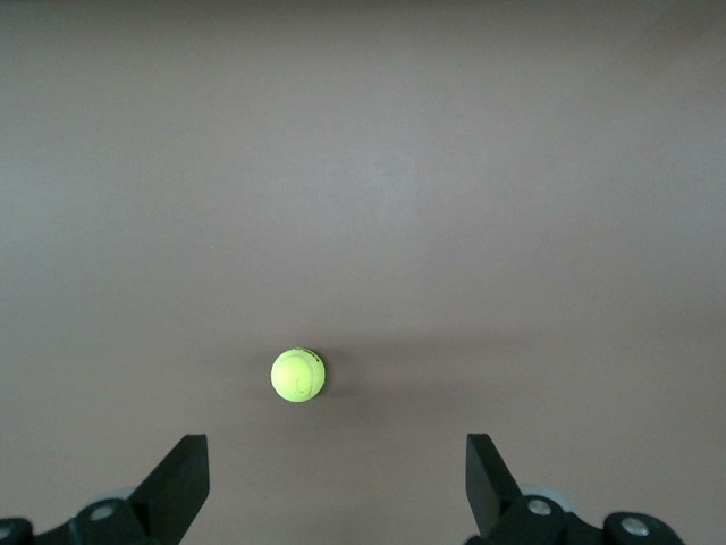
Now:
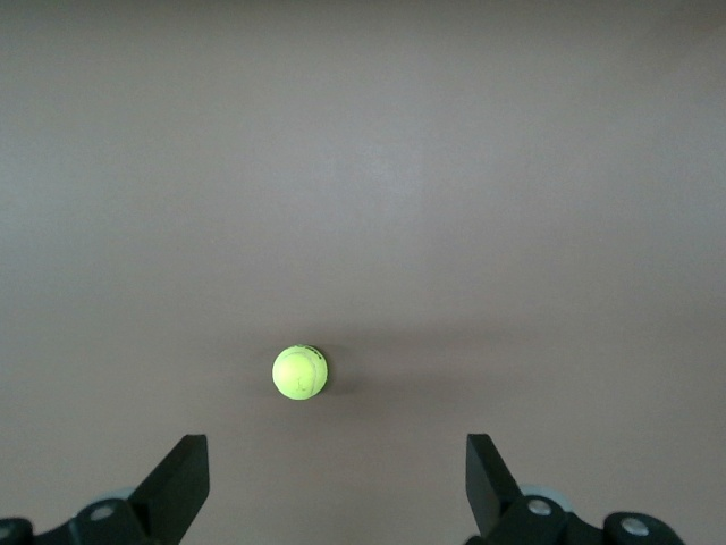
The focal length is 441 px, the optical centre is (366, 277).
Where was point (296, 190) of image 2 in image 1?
[293, 195]
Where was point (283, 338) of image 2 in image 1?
[281, 342]
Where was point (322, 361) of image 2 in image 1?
[320, 364]
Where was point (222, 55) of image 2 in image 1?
[220, 63]
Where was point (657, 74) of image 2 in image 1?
[648, 77]
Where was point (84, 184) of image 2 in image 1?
[85, 191]
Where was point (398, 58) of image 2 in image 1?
[393, 64]
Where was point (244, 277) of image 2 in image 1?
[243, 281]
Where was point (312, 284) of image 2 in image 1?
[310, 287]
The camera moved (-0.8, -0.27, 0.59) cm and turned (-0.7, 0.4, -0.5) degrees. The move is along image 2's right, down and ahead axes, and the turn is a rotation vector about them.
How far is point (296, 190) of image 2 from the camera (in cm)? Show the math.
Same point in image 1: (293, 195)
Lens distortion: small
Corrected for the turn = (293, 195) rotated by (0.7, -0.4, 0.5) degrees = (290, 189)
Disparity in x = 290 - 296 = -6 px, too small to triangulate
Depth ≈ 54.6 cm
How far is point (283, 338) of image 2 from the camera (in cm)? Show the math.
Same point in image 1: (281, 342)
Lens distortion: small
Corrected for the turn = (281, 342) rotated by (0.7, -0.4, 0.5) degrees = (277, 336)
Disparity in x = 277 - 283 = -6 px, too small to triangulate
Depth ≈ 56.3 cm
